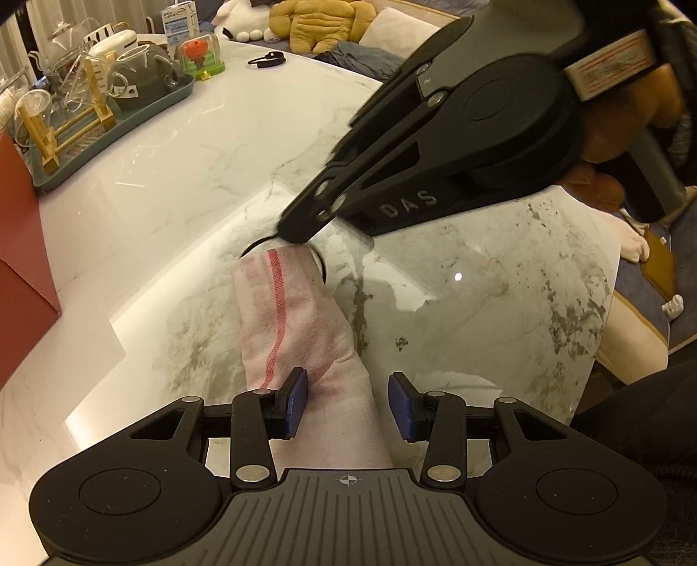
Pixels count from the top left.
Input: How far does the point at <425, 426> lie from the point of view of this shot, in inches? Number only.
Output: 3.7
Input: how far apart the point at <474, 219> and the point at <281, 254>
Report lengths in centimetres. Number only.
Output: 15.5
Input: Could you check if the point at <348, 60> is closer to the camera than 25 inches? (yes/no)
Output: no
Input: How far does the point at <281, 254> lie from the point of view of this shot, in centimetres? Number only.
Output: 16.4
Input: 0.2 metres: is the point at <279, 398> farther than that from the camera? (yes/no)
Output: no
